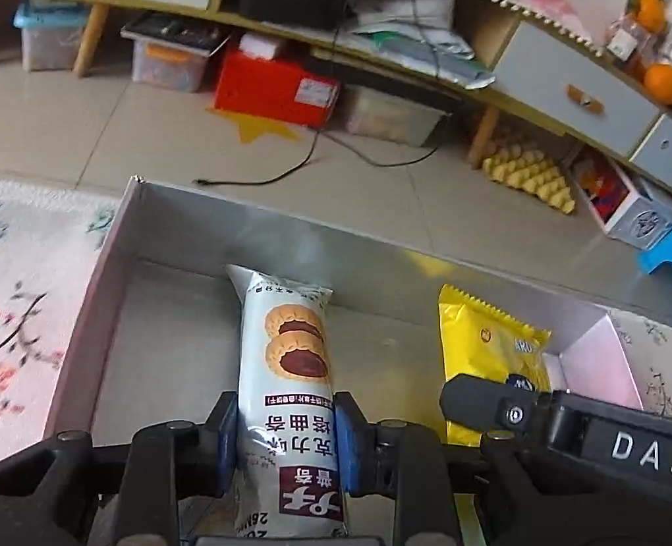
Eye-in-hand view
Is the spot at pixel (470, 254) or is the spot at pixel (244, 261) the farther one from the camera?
The spot at pixel (470, 254)

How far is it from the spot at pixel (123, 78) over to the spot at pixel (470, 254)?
751 mm

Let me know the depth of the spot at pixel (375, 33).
808 mm

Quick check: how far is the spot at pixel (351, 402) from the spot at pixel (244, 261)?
89 mm

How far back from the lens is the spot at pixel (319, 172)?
865 mm

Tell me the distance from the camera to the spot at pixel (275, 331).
151 mm

